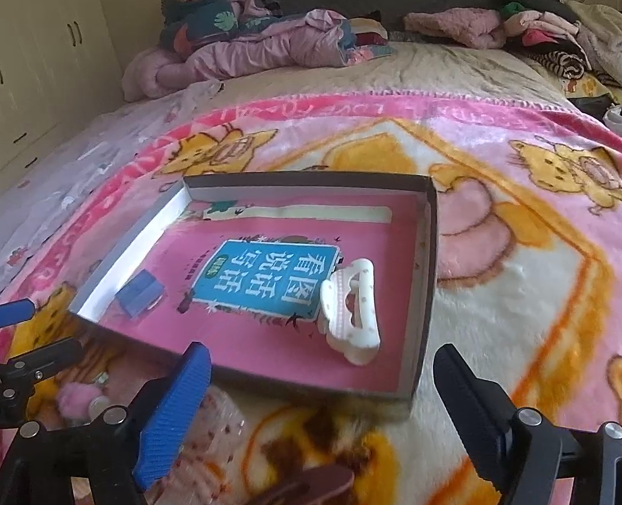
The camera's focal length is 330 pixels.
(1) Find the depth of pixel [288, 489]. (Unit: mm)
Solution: 149 mm
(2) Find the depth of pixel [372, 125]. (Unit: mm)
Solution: 515 mm
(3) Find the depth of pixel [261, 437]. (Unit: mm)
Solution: 182 mm
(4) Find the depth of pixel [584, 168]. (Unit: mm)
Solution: 347 mm
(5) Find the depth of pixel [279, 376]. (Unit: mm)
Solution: 215 mm
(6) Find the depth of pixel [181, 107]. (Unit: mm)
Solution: 899 mm
